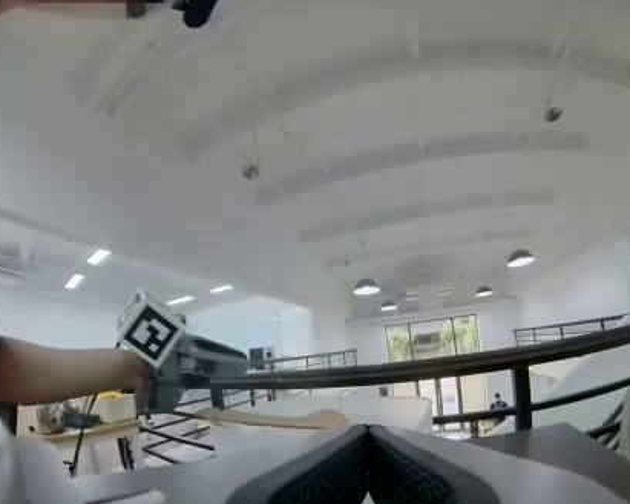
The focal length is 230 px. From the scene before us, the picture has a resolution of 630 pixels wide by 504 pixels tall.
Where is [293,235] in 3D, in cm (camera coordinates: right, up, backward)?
(-47.4, 37.3, -528.7)

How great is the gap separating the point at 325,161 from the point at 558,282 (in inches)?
221.57

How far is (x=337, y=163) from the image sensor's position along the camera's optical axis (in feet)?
11.744

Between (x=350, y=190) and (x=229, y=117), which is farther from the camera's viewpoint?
(x=350, y=190)

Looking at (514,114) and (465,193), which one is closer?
(514,114)

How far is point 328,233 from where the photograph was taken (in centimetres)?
495.7

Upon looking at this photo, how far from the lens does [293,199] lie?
430.6cm

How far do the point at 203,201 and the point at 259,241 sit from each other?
4.368 feet

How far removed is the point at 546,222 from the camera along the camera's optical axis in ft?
12.111

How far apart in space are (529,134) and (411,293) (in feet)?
16.779

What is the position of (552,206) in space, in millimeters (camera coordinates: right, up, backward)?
(4707, 1289, -3334)

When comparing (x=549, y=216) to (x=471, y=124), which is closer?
(x=471, y=124)

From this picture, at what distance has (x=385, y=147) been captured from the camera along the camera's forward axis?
3.271m

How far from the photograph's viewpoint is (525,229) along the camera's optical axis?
411.4cm

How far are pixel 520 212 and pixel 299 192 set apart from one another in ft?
14.360

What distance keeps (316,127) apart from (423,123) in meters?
1.400

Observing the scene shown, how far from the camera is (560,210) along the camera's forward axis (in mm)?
3273

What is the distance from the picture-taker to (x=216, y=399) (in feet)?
3.490

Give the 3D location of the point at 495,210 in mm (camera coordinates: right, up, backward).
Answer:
(3498, 1019, -3827)

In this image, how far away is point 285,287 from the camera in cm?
494.6

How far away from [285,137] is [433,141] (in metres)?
2.027
